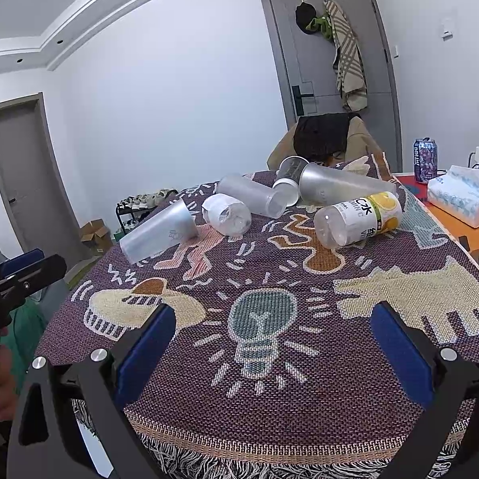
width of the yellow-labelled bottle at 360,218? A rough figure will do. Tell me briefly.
Maybe 6 cm.
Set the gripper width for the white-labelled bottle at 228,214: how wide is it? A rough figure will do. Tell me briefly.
Around 7 cm across.
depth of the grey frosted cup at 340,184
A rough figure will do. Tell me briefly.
Roughly 46 cm.
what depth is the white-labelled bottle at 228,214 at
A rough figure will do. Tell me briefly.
Roughly 44 cm from the viewpoint.
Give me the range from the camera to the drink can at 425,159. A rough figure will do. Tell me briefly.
I'd say 51 cm.
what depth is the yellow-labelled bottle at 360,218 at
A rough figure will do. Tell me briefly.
It's about 33 cm away.
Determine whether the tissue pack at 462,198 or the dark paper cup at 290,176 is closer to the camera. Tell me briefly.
The tissue pack, it seems.
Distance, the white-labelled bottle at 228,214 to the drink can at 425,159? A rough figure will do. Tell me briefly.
49 cm or so.
